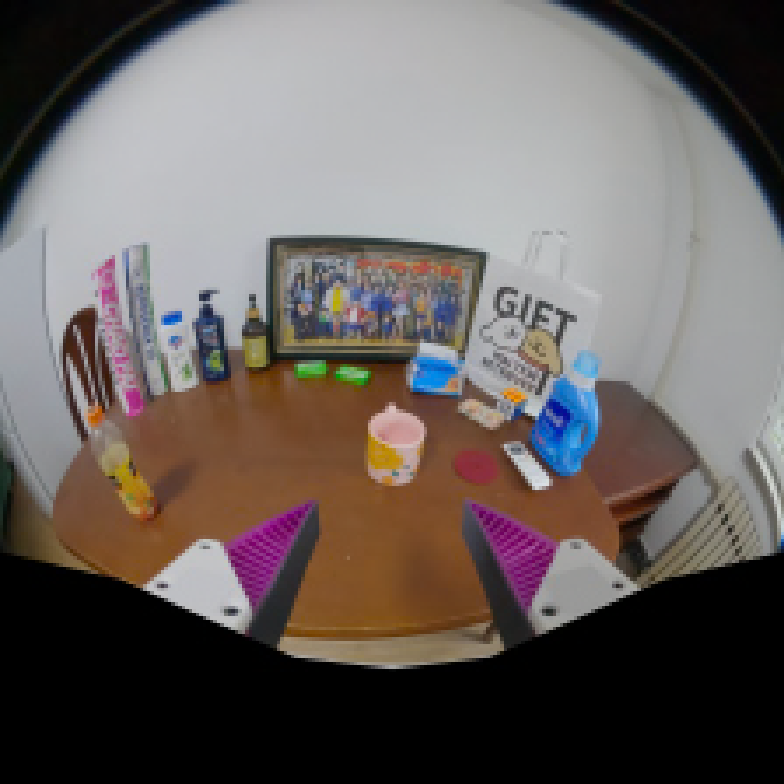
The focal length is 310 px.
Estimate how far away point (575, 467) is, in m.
0.538
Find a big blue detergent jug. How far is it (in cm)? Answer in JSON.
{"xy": [565, 432], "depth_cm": 54.3}
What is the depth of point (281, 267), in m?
0.745
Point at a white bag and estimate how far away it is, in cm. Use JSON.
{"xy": [530, 327], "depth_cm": 66.6}
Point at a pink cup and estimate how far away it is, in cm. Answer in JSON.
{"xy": [386, 428], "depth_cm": 54.9}
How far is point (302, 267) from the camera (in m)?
0.759
